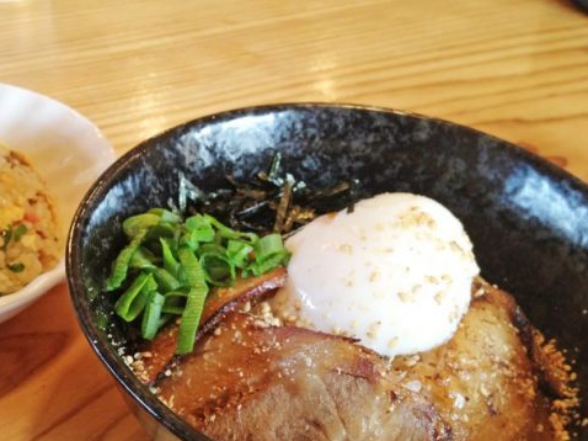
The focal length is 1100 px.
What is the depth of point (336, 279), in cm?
31.5
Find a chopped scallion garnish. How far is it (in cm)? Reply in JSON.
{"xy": [183, 267], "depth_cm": 31.9}
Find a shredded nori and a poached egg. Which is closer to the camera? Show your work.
Shredded nori: pixel (267, 200), depth ≈ 35.6 cm
Poached egg: pixel (381, 274), depth ≈ 31.4 cm
Comparison: 31.4 < 35.6
Closer: poached egg
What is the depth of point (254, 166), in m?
0.357
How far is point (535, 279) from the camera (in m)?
0.344
